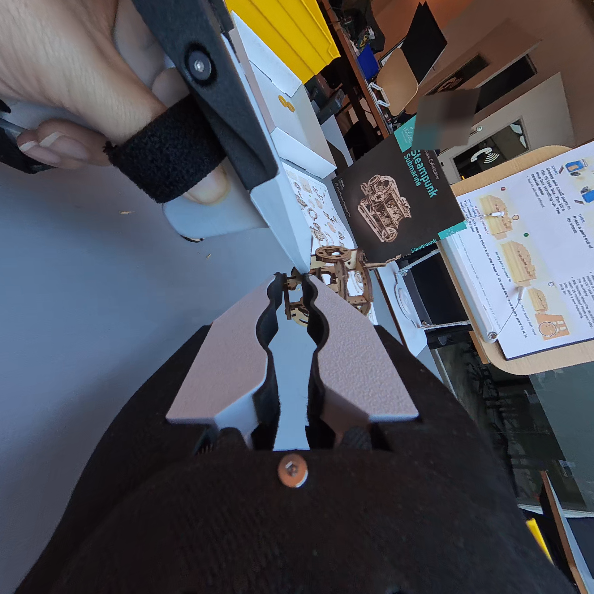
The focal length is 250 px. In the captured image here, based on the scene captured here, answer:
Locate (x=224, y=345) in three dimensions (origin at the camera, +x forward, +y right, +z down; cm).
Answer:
(8.6, -2.5, 1.7)

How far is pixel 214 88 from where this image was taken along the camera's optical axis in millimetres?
69

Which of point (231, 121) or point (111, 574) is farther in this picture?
point (231, 121)

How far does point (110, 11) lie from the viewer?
79 mm

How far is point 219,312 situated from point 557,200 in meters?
0.543

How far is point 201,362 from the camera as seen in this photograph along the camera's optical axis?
0.260 feet

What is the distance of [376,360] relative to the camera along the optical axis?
0.080m

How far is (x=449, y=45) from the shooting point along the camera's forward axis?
383.9 centimetres

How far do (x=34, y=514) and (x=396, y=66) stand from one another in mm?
2468

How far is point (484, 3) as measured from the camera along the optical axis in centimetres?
353.9

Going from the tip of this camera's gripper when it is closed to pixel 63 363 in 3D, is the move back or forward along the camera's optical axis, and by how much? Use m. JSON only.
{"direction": "back", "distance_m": 0.034}

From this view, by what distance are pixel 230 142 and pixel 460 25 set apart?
5.957 metres

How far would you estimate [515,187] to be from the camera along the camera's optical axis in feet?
1.369

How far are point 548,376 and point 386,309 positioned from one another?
4258 millimetres

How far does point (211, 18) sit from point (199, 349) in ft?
0.304

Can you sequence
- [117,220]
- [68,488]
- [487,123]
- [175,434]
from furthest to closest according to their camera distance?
[487,123], [117,220], [68,488], [175,434]

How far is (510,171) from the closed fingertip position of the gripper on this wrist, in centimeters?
49.4

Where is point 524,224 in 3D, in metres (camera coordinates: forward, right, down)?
(0.410, 0.374, -0.119)

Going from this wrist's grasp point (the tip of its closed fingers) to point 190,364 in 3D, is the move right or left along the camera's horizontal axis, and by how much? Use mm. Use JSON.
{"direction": "left", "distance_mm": 32}

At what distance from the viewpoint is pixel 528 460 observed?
3398 mm

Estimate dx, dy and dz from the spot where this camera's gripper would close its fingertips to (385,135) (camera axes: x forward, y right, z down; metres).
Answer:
(1.476, 0.577, -1.042)

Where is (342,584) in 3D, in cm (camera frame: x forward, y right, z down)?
(3.8, 0.7, 4.3)

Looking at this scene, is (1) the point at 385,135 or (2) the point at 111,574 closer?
(2) the point at 111,574

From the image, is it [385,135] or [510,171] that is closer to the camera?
[510,171]

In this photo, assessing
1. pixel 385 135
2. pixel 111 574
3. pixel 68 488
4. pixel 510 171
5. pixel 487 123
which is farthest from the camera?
pixel 487 123

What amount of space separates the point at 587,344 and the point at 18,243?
2.094 ft

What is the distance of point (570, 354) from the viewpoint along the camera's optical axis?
0.384 meters
